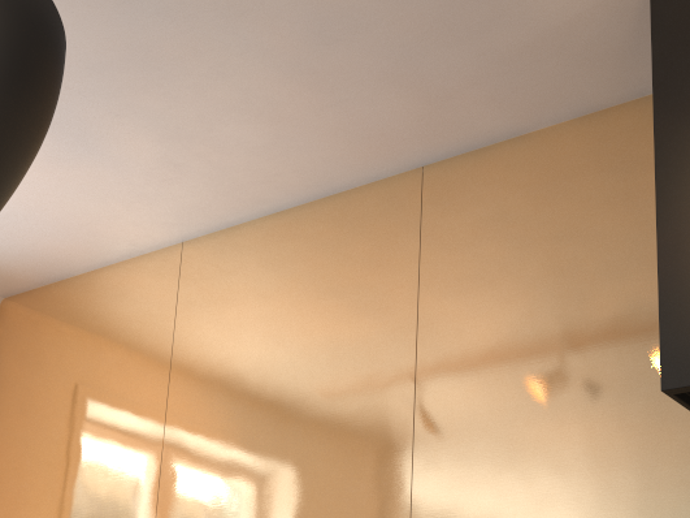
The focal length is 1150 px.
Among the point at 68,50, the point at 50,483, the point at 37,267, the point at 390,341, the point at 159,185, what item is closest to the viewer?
the point at 68,50

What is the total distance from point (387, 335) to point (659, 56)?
1257 millimetres

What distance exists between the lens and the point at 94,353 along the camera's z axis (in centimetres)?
447

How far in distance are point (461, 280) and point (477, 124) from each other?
462 millimetres

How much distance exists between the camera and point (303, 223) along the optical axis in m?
4.00

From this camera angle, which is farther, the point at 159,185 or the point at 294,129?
the point at 159,185

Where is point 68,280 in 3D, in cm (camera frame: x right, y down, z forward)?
(-109, 10, 473)

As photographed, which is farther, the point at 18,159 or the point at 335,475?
the point at 335,475

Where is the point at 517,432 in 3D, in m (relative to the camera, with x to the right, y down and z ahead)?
(0.48, 0.48, 3.14)

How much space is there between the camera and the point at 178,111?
3.56 m

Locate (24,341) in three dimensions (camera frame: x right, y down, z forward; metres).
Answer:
(-1.28, 0.34, 4.78)

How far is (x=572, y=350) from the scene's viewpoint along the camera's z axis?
3.13 meters

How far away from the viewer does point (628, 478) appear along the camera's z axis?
113 inches

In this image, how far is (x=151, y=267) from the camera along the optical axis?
443cm

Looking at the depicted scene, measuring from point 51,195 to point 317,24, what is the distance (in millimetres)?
1402

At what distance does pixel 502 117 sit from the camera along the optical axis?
3457mm

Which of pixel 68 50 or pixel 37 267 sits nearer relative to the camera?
pixel 68 50

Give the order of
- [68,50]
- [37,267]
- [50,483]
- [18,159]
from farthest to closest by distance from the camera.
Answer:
[37,267] → [50,483] → [68,50] → [18,159]

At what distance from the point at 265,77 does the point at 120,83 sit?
16.6 inches

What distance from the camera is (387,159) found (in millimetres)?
3723

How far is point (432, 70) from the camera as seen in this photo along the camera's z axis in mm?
3274

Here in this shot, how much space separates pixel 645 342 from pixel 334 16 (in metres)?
1.16

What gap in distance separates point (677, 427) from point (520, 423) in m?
0.47
